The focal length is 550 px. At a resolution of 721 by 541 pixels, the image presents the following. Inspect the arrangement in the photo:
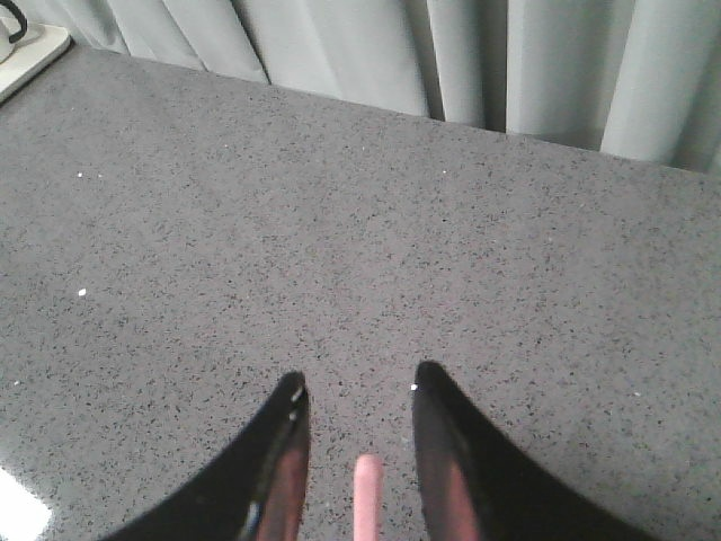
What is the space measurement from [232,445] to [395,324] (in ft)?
1.083

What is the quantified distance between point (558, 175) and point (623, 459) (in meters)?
0.230

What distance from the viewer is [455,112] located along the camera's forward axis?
0.524 m

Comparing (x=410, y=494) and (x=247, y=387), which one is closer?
(x=410, y=494)

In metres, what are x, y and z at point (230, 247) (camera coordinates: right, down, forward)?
(-0.112, -0.009, 0.489)

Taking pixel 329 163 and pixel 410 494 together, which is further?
pixel 329 163

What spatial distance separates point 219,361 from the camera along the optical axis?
42.1 cm

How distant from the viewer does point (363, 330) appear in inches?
16.18

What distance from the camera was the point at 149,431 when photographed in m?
0.398

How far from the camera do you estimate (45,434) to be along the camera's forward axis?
0.413 metres

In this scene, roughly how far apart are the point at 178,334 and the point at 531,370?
0.269 meters

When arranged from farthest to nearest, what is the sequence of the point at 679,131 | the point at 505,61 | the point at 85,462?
the point at 505,61 > the point at 679,131 > the point at 85,462

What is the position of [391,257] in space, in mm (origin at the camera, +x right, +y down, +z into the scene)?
(28, 0, 446)

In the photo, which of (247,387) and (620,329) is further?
(247,387)

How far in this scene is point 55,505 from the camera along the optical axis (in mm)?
378

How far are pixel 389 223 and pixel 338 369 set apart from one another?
0.446ft

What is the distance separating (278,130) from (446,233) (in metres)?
0.226

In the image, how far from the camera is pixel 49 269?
0.519m

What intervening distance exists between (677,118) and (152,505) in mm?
468

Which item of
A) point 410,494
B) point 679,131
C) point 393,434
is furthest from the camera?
point 679,131

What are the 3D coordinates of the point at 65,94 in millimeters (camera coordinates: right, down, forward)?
(-365, -205, 702)

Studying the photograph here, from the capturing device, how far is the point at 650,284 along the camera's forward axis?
0.387 metres

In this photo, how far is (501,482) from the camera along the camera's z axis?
0.233 ft
